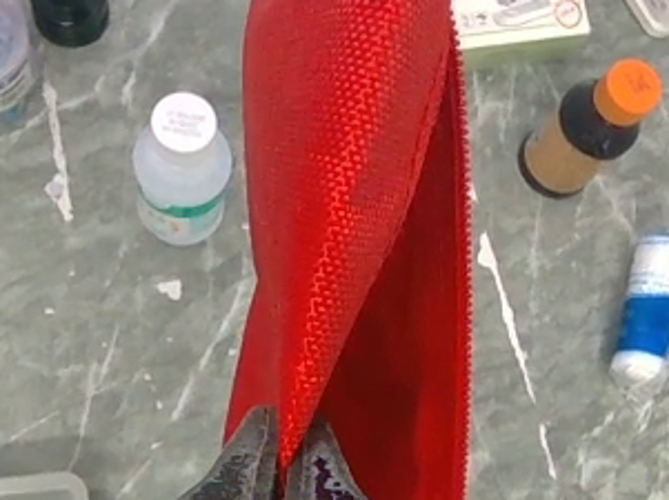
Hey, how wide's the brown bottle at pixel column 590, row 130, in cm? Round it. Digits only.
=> 4
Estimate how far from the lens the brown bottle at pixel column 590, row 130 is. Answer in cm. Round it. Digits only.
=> 44
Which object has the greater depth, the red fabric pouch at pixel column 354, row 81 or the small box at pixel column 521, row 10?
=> small box
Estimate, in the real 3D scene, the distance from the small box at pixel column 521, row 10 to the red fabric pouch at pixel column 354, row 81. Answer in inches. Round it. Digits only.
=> 17
